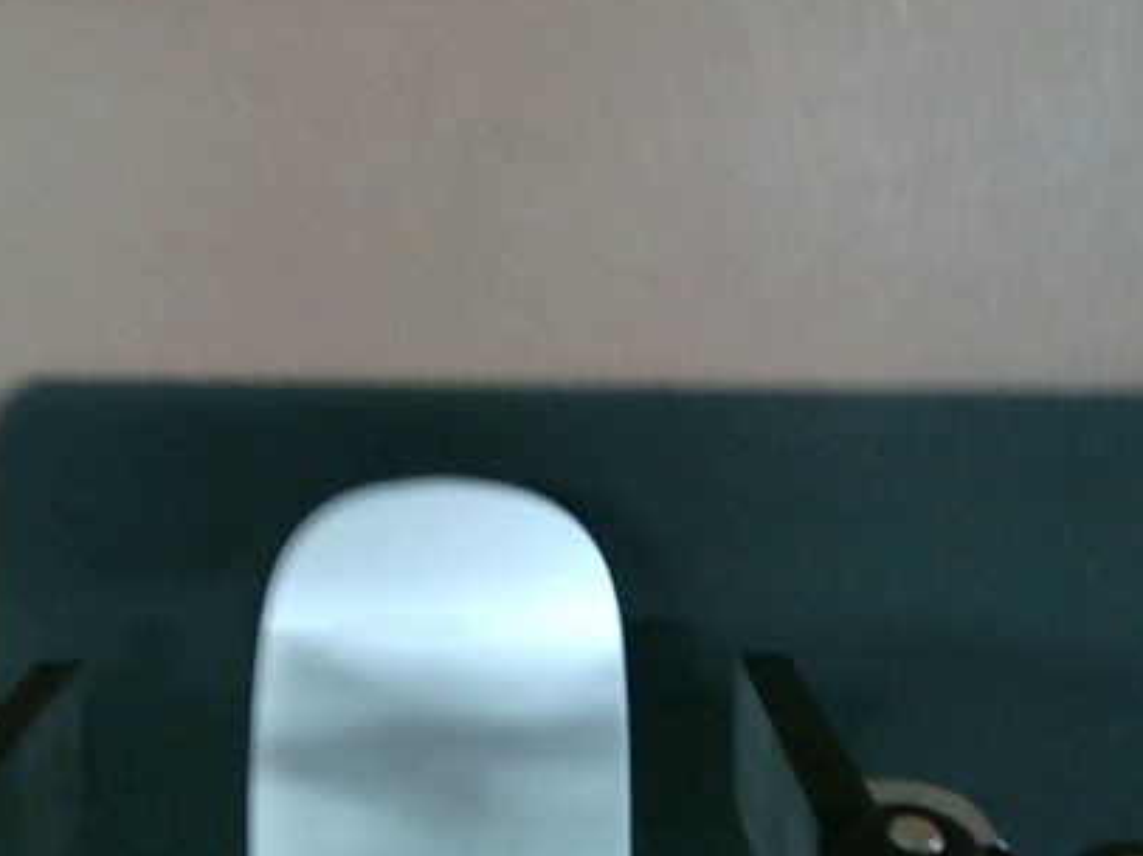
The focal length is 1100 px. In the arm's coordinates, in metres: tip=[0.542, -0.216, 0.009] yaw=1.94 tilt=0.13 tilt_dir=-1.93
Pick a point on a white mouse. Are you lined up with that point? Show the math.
White mouse: at (440, 708)
Going straight down, the gripper lands at: (419, 675)
Offset right in the picture ≈ 0.003 m
Offset up in the picture ≈ -0.004 m
Picture right, in the arm's axes = (cos(yaw), sin(yaw)) = (cos(1.94), sin(1.94)) = (-0.361, 0.933)
Picture up, in the arm's axes = (-sin(yaw), cos(yaw)) = (-0.933, -0.361)
Move = offset right × picture right + offset up × picture up = 0.003 × (-0.361, 0.933) + (-0.004) × (-0.933, -0.361) = (0.003, 0.004) m
New position = tip + move = (0.542, -0.216) + (0.003, 0.004) = (0.545, -0.212) m
Length of the move = √(0.003² + 0.004²) = 0.005 m
Lined up (within 0.02 m)? 0.005 < 0.02, so yes
